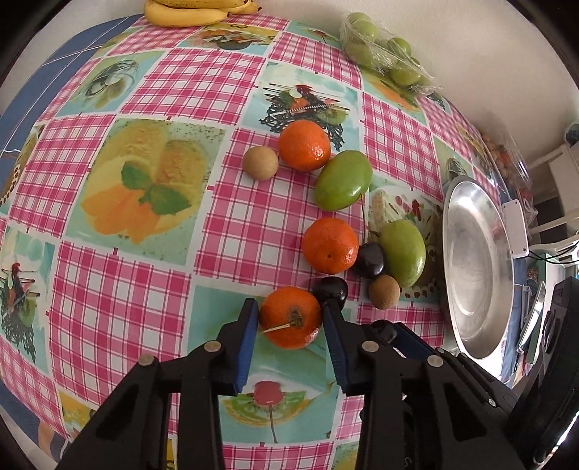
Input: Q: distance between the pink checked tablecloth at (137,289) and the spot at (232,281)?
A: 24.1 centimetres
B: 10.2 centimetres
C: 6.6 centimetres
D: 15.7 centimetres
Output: C
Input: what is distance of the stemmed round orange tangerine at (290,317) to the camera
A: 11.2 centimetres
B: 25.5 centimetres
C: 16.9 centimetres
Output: A
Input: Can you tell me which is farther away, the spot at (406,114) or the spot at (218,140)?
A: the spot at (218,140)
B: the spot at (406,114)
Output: B
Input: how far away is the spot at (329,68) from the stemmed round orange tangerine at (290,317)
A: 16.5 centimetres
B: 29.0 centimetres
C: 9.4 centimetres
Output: B
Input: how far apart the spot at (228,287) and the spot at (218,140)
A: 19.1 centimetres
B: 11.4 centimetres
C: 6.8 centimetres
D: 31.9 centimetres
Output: B
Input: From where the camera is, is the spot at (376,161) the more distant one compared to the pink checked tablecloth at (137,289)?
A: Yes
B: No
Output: A
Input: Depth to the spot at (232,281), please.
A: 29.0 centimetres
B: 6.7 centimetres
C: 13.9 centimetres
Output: C
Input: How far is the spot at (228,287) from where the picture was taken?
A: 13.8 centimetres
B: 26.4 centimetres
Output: A
